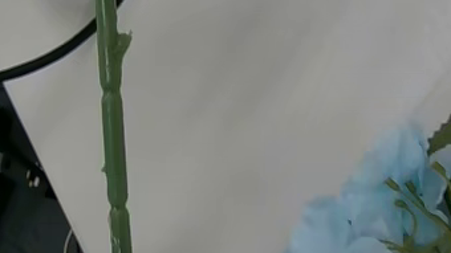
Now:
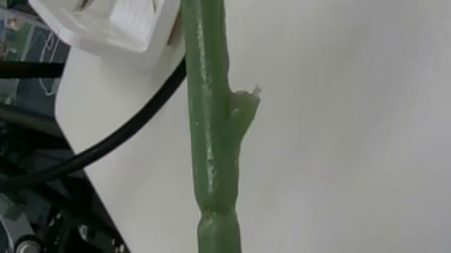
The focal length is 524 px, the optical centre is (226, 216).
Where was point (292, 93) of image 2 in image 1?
[205, 50]
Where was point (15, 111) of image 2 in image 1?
out of view
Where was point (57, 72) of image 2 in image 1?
out of view
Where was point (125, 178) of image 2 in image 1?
[48, 106]
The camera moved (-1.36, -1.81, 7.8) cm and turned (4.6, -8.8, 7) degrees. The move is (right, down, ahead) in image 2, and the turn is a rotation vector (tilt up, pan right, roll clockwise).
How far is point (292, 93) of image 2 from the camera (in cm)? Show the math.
Same point in image 1: (205, 50)
Lens distortion: small
Corrected for the turn = (205, 50) rotated by (-4.6, 8.8, -7) degrees = (268, 94)
Shift in x = 268 - 292 = -24 px
Pixels from centre = 268 - 226 = 42 px
Depth = (focal length * move right - pixels from centre * move ahead) / shift = (524 * (-1.36) - 42 * 7.8) / (-24) = (-712.64 - 327.6) / (-24) = -1040.24 / (-24) = 43.3 cm
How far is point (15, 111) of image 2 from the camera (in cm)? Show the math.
Same point in image 1: out of view, so can't triangulate
Estimated depth: about 115.3 cm
